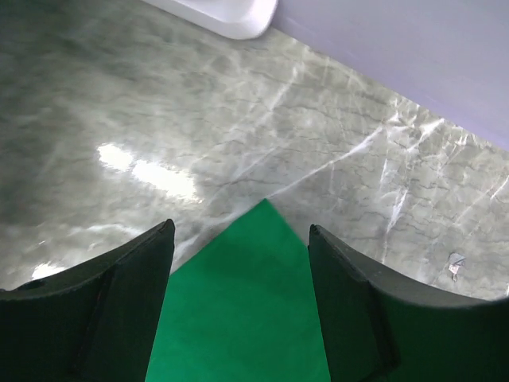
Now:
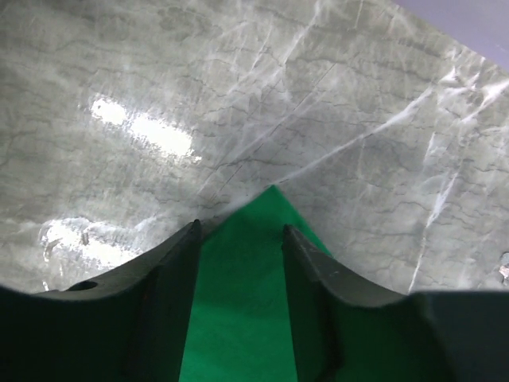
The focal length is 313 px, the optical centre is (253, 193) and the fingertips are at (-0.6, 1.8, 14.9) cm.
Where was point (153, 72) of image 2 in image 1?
[175, 115]
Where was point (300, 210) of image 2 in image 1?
[286, 218]
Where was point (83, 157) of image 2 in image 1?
[121, 177]
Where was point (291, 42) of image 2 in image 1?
[276, 94]
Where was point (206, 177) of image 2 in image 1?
[214, 192]
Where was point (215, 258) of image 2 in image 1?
[220, 256]
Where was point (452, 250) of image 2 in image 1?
[409, 251]
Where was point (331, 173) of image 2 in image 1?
[309, 189]
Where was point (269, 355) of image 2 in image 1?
[263, 340]
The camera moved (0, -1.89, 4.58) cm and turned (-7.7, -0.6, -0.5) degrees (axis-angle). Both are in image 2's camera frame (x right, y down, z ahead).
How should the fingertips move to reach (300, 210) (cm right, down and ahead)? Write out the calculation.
In image 1: (286, 218)
Lens distortion: small
Corrected for the turn = (286, 218) rotated by (7.7, 0.6, 0.5) degrees = (289, 176)
Shift in y = 176 - 210 = -34 px
Pixels from centre = 176 - 193 = -17 px
Depth = (focal length * move down - pixels from centre * move ahead) / shift = (313 * (-1.89) - (-17) * 4.58) / (-34) = (-591.57 - (-77.86)) / (-34) = -513.71 / (-34) = 15.1 cm
Right of the camera = (x - centre x) * depth / focal length = (300 - 253) * 15.1 / 313 = 2.3 cm
Down from the camera = (y - centre y) * depth / focal length = (210 - 193) * 15.1 / 313 = 0.8 cm
Offset = (right, down, depth) - fingertips = (2.3, 0.8, 15.1) - (-0.6, 1.8, 14.9) = (2.9, -1.0, 0.2) cm
Is that point where the fingertips would close? maybe
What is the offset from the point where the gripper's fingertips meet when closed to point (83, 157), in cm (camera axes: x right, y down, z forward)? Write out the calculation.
In image 1: (121, 177)
Lens distortion: small
Corrected for the turn = (121, 177) rotated by (7.7, 0.6, 0.5) degrees = (123, 133)
Shift in x = 123 - 83 = 40 px
Pixels from centre = 123 - 253 = -130 px
Depth = (focal length * move right - pixels from centre * move ahead) / shift = (313 * 0 - (-130) * 4.58) / 40 = (0 - (-595.4)) / 40 = 595.4 / 40 = 14.9 cm
Right of the camera = (x - centre x) * depth / focal length = (83 - 253) * 14.9 / 313 = -8.1 cm
Down from the camera = (y - centre y) * depth / focal length = (157 - 193) * 14.9 / 313 = -1.7 cm
Offset = (right, down, depth) - fingertips = (-8.1, -1.7, 14.9) - (-0.6, 1.8, 14.9) = (-7.5, -3.5, 0.0) cm
Is that point where the fingertips would close? no
